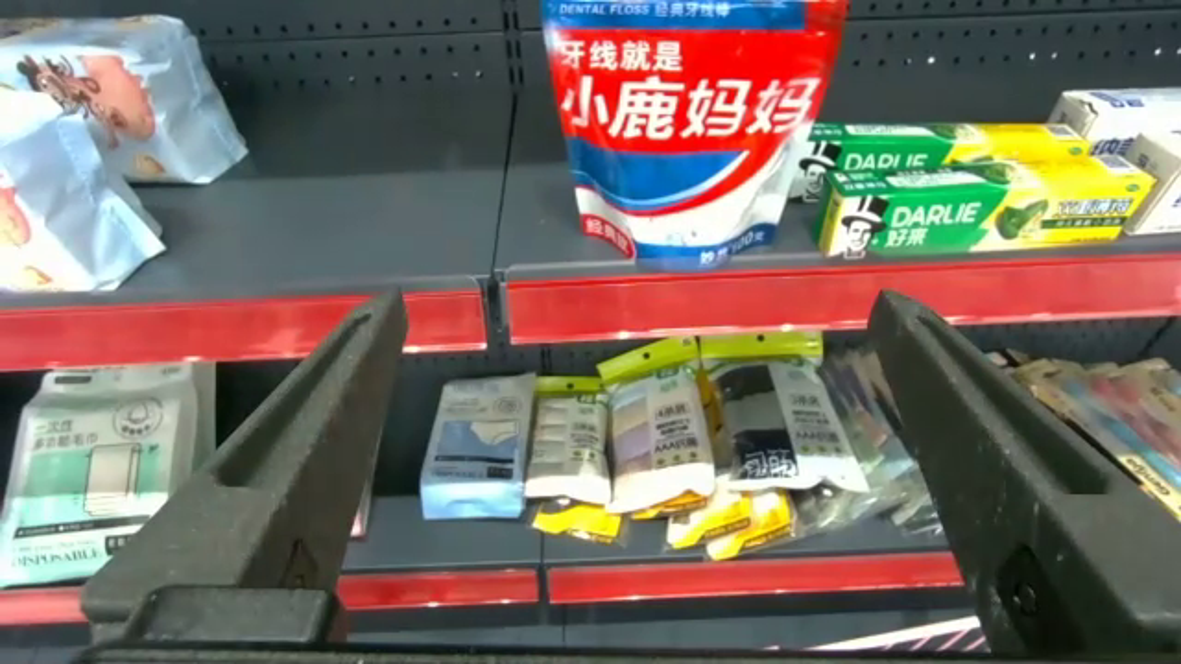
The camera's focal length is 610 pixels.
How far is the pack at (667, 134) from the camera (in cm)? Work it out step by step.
True size ≈ 13.2 cm
Endpoints: (563, 134), (807, 134)
Apparent size = 807 - 563 = 244 px
Depth = focal length × true size / apparent size = 610 × 13.2 / 244 = 33.0 cm
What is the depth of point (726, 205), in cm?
34.3
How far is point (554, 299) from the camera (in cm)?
37.0
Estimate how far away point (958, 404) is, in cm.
9.5
